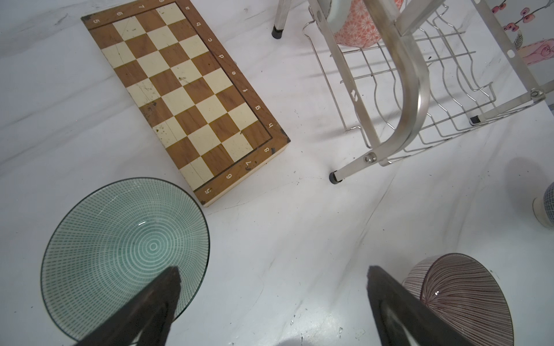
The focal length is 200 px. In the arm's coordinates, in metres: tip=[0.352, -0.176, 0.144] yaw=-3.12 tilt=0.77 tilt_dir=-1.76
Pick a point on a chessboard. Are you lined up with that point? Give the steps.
Chessboard: pixel (220, 133)
Going straight down, the gripper lands at: (248, 251)
Error right in the image: about -0.037 m
Error up in the image: about 0.119 m
Image right, in the arm's axes = (cos(yaw), sin(yaw)) = (cos(-3.12), sin(-3.12)) = (-1.000, -0.022)
Image up, in the arm's axes = (-sin(yaw), cos(yaw)) = (0.022, -1.000)
Move = error right * image right + error up * image up = -0.037 * (-1.000, -0.022) + 0.119 * (0.022, -1.000) = (0.040, -0.118) m
New position = tip + move = (0.352, -0.176) + (0.040, -0.118) = (0.392, -0.294) m
Length of the move = sqrt(0.040^2 + (-0.118)^2) = 0.125 m
Lined up (within 0.02 m)? 0.125 >= 0.02, so no
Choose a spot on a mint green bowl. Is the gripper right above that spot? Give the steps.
Mint green bowl: pixel (135, 228)
Going straight down, the gripper lands at: (248, 251)
Error right in the image: about -0.111 m
Error up in the image: about 0.024 m
Image right, in the arm's axes = (cos(yaw), sin(yaw)) = (cos(-3.12), sin(-3.12)) = (-1.000, -0.022)
Image up, in the arm's axes = (-sin(yaw), cos(yaw)) = (0.022, -1.000)
Move = error right * image right + error up * image up = -0.111 * (-1.000, -0.022) + 0.024 * (0.022, -1.000) = (0.112, -0.022) m
New position = tip + move = (0.352, -0.176) + (0.112, -0.022) = (0.464, -0.198) m
Length of the move = sqrt(0.112^2 + (-0.022)^2) = 0.114 m
Lined up (within 0.02 m)? 0.114 >= 0.02, so no
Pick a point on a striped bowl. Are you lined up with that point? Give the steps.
Striped bowl: pixel (451, 281)
Going straight down, the gripper lands at: (248, 251)
Error right in the image: about 0.250 m
Error up in the image: about -0.038 m
Image right, in the arm's axes = (cos(yaw), sin(yaw)) = (cos(-3.12), sin(-3.12)) = (-1.000, -0.022)
Image up, in the arm's axes = (-sin(yaw), cos(yaw)) = (0.022, -1.000)
Move = error right * image right + error up * image up = 0.250 * (-1.000, -0.022) + (-0.038) * (0.022, -1.000) = (-0.251, 0.033) m
New position = tip + move = (0.352, -0.176) + (-0.251, 0.033) = (0.101, -0.143) m
Length of the move = sqrt((-0.251)^2 + 0.033^2) = 0.253 m
Lined up (within 0.02 m)? 0.253 >= 0.02, so no
